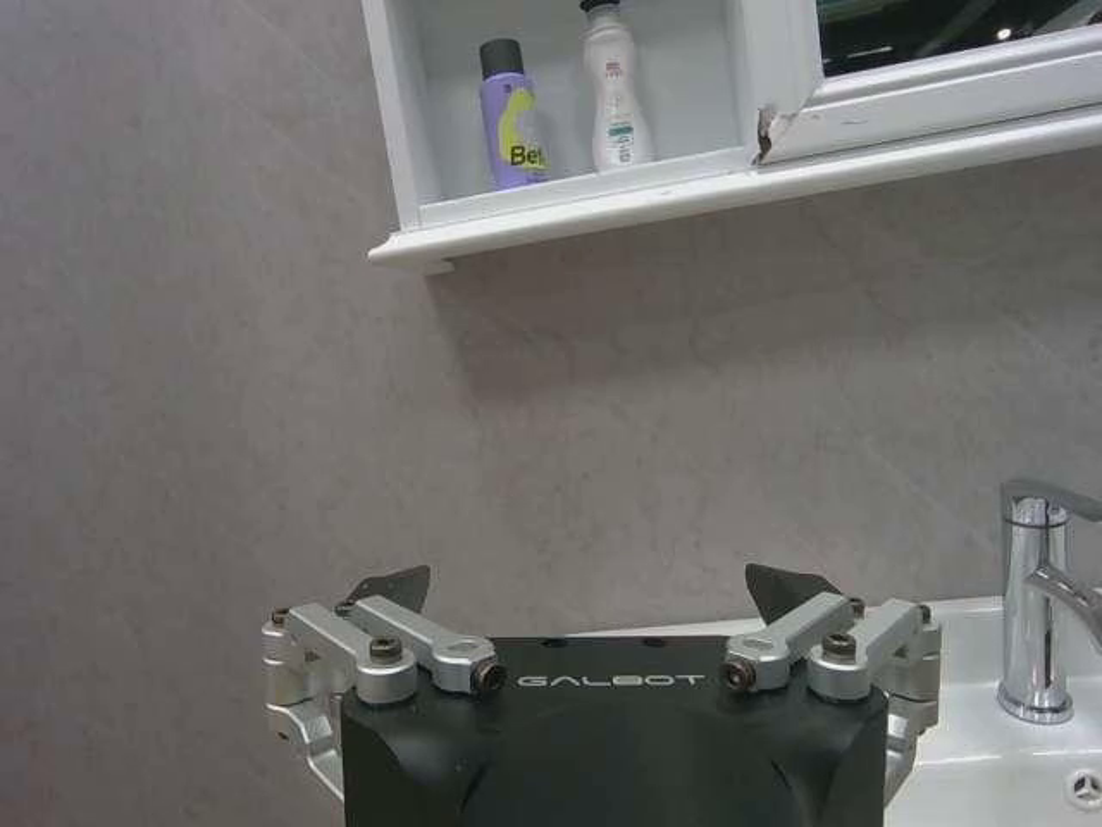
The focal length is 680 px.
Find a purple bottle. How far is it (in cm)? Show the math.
Pixel: (519, 159)
Opposite edges: (495, 39), (523, 185)
Size in pixels = √((523 − 495)² + (185 − 39)²) = 149 px
True size ≈ 11.7 cm
Depth = focal length × true size / size in pixels = 680 × 11.7 / 149 = 53.4 cm
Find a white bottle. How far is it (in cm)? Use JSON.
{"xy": [622, 136], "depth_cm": 53.9}
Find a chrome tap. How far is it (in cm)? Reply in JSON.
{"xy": [1035, 696], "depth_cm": 53.6}
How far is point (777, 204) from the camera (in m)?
0.556
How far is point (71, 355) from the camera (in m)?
0.701
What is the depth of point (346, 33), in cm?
61.8
